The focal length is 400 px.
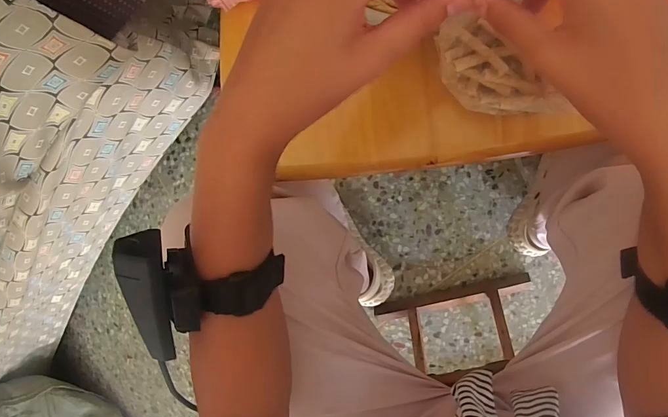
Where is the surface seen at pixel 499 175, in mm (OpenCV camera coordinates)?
(317, -67, 729)

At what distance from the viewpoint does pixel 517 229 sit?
64.5 cm

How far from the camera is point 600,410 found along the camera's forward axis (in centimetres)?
27.0

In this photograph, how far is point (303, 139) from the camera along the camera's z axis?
372 millimetres

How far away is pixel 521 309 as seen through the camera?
2.437ft

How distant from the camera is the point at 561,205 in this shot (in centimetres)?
33.1

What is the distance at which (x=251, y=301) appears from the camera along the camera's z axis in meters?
0.222

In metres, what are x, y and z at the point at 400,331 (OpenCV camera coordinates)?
(0.134, 0.260, 0.815)

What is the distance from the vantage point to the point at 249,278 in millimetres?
218

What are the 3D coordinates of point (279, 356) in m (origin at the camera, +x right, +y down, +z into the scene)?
(-0.042, 0.101, 0.268)

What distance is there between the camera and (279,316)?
0.265 m

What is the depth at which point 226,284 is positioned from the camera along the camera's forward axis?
21.4 centimetres
